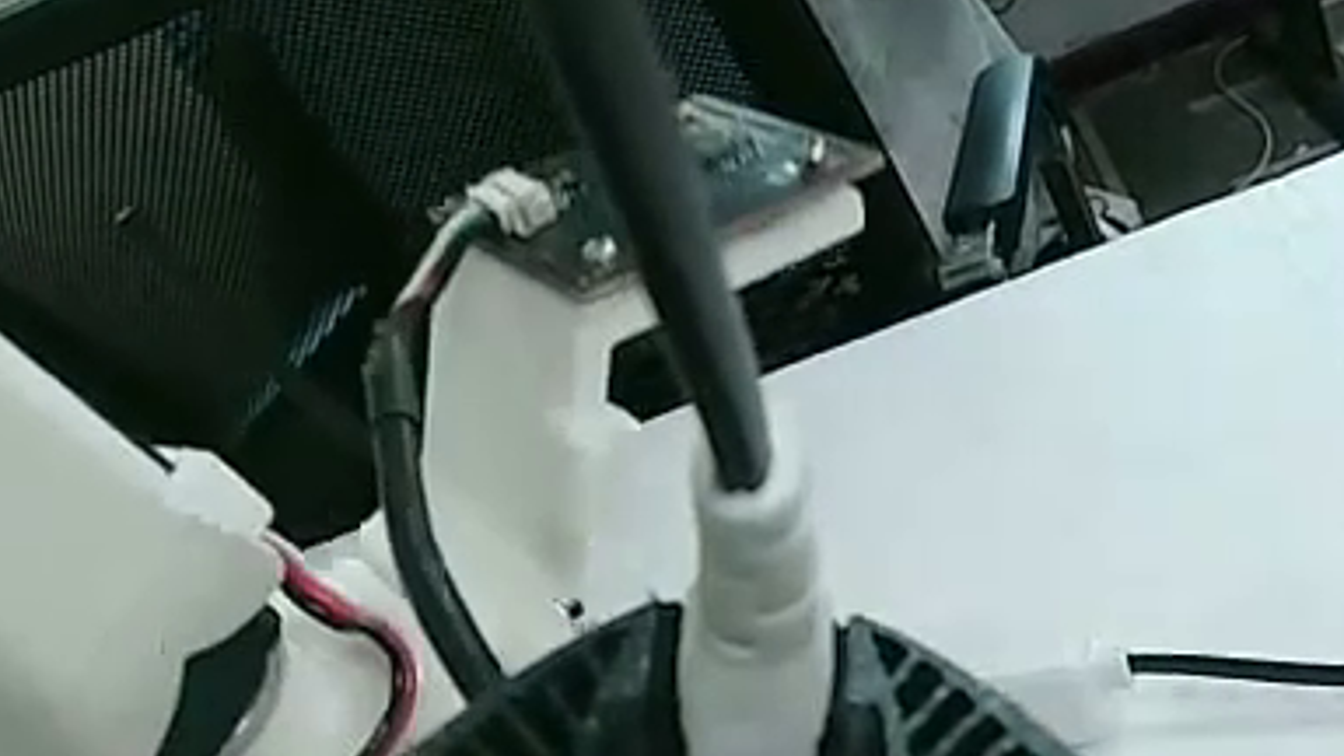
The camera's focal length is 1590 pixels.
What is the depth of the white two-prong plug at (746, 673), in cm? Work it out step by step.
Real size ≈ 1.2 cm
Edge pixels: (677, 673), (831, 673)
Size in the image = 831 - 677 = 154 px
Distance = focal length × real size / size in the image = 1590 × 1.2 / 154 = 12.4 cm
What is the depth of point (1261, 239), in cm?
45.4
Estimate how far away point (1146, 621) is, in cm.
35.7
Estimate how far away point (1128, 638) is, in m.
0.355
